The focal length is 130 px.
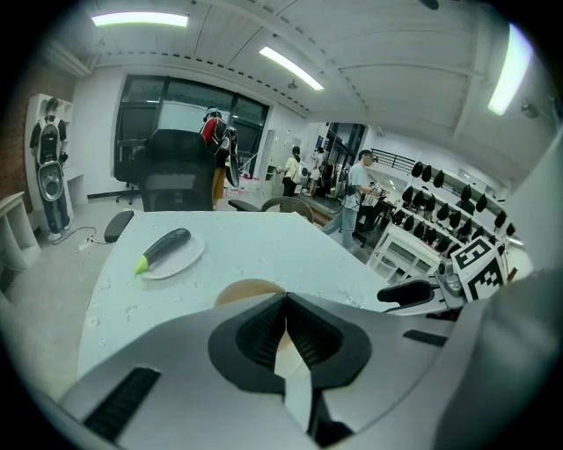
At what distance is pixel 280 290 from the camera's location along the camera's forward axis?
20.4 cm

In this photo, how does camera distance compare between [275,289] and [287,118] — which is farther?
[287,118]

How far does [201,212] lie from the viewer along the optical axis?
1.491 ft

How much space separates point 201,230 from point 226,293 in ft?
0.867

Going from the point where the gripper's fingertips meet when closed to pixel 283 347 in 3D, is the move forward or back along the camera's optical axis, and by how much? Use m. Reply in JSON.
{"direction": "forward", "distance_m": 0.046}

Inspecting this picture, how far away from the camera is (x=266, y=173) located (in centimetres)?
314.0

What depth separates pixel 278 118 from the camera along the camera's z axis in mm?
2881

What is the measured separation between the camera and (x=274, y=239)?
430mm

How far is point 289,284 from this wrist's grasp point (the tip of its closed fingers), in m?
0.187

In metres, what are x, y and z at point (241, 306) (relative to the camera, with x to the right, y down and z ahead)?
(-0.028, 0.052, 0.077)

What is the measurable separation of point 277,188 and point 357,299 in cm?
338.6

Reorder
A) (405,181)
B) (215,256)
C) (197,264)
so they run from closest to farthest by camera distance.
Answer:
(197,264) → (215,256) → (405,181)

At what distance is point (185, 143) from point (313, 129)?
4.274 metres

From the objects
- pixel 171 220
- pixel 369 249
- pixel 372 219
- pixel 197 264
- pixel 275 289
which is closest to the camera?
pixel 275 289

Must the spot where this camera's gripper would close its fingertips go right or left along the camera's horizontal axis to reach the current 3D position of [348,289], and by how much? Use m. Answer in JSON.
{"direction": "right", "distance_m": 0.158}

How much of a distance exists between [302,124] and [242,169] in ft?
7.215

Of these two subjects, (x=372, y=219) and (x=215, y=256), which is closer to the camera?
(x=215, y=256)

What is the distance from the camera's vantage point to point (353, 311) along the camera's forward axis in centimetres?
6.8

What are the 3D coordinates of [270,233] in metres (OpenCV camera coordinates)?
(-0.047, 0.023, 0.459)

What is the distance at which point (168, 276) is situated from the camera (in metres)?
0.201

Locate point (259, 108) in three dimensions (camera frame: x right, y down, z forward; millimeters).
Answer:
(-630, -3121, 2787)

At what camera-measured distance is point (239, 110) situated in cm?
256.2

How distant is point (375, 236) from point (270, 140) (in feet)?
11.255

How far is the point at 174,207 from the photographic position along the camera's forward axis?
0.670m

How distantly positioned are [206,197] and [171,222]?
517mm

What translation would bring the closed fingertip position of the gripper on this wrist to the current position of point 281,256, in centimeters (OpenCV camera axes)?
(-1.3, 2.8, 25.5)

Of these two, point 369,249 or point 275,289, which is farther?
point 369,249
